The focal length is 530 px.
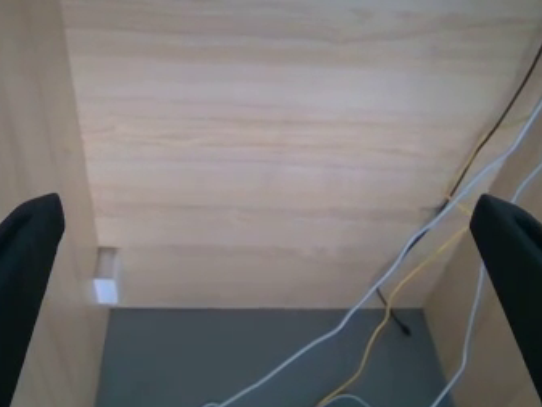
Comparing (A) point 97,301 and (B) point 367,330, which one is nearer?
(A) point 97,301

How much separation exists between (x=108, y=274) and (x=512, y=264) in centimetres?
91.0

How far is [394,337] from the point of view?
1.187m

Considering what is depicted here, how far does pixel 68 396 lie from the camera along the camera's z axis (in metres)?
0.747

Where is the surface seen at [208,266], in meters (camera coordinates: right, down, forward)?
(-0.125, 0.128, 1.074)

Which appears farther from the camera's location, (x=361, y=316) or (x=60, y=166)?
(x=361, y=316)

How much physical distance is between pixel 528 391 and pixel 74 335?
0.736 metres

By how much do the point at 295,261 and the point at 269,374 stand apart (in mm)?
234

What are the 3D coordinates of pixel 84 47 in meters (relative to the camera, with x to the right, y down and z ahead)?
(-0.252, -0.209, 0.736)

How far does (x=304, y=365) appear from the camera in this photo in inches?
43.78

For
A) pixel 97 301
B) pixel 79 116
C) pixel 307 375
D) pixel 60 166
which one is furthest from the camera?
pixel 307 375

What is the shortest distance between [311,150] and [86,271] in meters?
0.420

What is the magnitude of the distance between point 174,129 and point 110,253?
29.0 cm

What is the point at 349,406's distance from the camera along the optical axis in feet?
3.517

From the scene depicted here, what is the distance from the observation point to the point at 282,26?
2.499 feet

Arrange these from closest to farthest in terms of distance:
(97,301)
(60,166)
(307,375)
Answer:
(60,166), (97,301), (307,375)

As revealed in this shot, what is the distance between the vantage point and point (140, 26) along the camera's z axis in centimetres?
73.1

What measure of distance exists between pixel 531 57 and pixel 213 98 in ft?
1.550

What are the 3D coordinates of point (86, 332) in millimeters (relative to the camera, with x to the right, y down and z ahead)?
(-306, 215, 876)

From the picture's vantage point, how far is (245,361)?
110.2cm

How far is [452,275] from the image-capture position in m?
1.127

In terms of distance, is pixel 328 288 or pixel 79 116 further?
pixel 328 288

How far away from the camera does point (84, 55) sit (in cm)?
74.5
